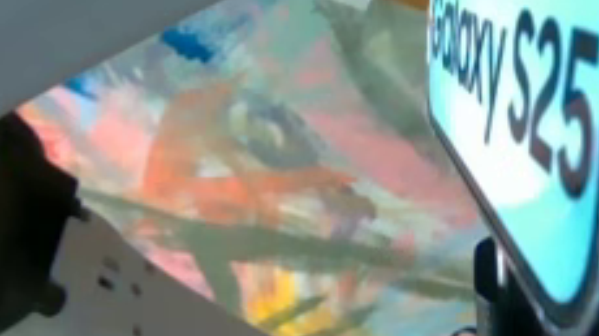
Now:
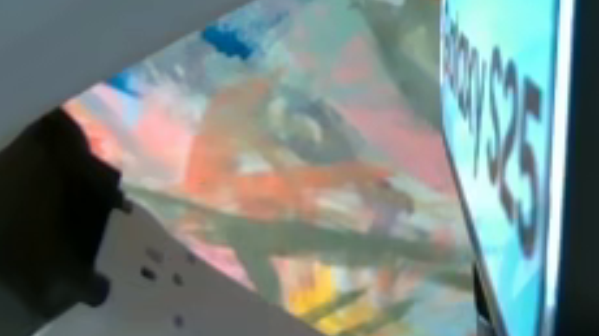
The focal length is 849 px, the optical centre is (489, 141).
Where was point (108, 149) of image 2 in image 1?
[62, 152]
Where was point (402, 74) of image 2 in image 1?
[365, 79]
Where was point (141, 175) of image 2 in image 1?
[98, 179]
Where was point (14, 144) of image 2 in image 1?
out of view
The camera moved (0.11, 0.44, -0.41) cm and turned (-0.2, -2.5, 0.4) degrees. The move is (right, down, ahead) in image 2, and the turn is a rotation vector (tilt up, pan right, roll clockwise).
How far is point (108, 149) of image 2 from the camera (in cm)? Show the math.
Match in image 1: (62, 152)
Lens distortion: small
Without the rotation = (62, 152) rotated by (0.2, 2.5, -0.4) degrees = (108, 152)
Shift in y = 152 − 149 = 3 px, too small to triangulate
Estimated depth ≈ 107.1 cm
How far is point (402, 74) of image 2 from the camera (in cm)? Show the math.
Match in image 1: (365, 79)
Lens distortion: small
Without the rotation = (365, 79) rotated by (0.2, 2.5, -0.4) degrees = (402, 77)
Shift in y = 77 − 74 = 3 px, too small to triangulate
Estimated depth ≈ 101.3 cm
